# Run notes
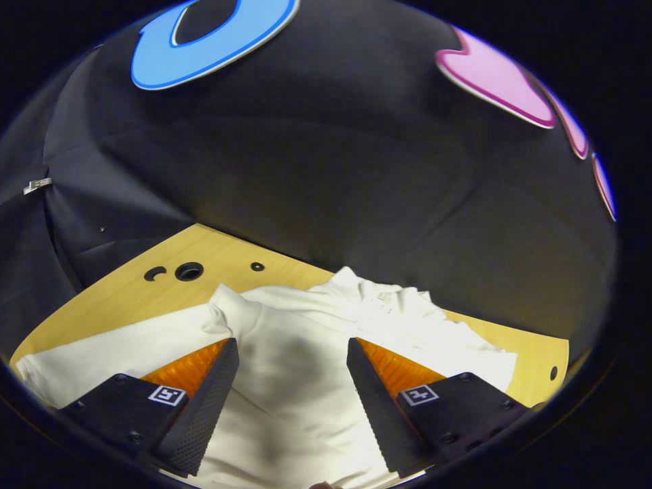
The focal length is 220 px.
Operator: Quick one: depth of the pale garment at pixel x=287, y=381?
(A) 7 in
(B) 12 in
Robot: A
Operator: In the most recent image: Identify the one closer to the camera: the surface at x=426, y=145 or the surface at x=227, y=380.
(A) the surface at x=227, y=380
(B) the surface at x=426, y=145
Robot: A
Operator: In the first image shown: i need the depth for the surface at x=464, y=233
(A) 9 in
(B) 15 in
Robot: A
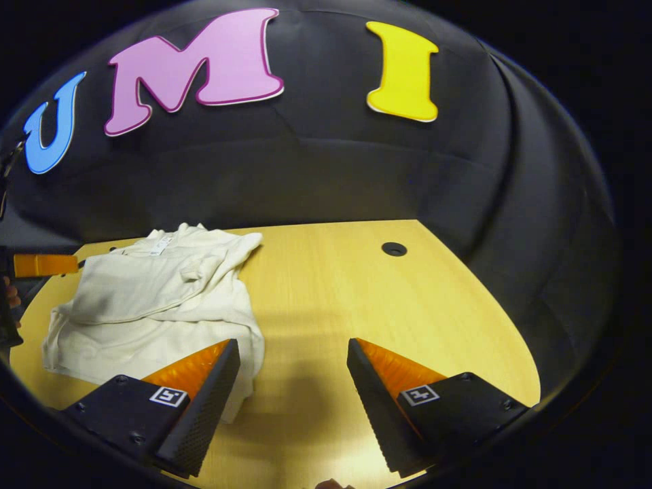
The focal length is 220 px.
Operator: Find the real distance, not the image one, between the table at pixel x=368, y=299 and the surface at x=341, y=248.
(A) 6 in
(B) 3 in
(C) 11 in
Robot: A
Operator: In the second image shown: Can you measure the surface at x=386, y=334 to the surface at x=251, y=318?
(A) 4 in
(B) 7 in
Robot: B
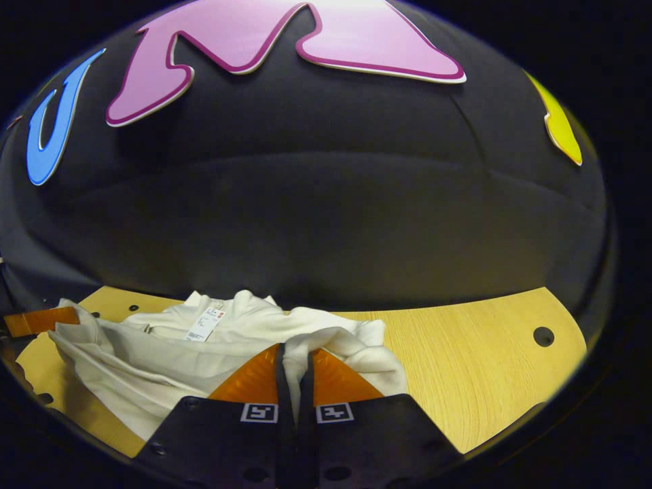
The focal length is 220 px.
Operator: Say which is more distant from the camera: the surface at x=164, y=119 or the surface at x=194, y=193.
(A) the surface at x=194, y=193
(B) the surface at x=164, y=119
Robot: A
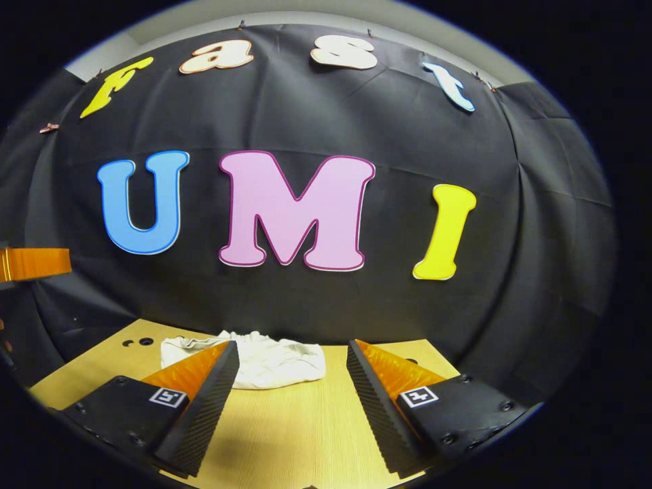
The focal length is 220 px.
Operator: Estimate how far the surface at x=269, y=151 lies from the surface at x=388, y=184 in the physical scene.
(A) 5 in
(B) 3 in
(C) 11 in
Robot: C
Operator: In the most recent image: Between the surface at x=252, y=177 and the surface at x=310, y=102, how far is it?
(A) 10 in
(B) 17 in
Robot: A
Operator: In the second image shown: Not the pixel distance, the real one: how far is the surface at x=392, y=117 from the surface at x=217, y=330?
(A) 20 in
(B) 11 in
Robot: A
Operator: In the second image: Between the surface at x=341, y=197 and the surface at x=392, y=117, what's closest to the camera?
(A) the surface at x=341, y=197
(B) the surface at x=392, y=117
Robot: B
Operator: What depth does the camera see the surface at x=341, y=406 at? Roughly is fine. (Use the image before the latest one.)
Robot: 2 in
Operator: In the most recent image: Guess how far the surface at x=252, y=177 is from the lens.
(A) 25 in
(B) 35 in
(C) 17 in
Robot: C
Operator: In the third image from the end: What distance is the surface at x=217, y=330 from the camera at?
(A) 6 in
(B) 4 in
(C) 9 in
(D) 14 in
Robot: C
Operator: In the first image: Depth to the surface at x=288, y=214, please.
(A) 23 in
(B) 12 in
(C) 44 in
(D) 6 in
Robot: B
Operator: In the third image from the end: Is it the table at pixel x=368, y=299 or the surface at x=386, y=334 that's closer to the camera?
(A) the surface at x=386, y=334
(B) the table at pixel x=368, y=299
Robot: A
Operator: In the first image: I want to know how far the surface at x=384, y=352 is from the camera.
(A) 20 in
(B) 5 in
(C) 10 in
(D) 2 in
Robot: B
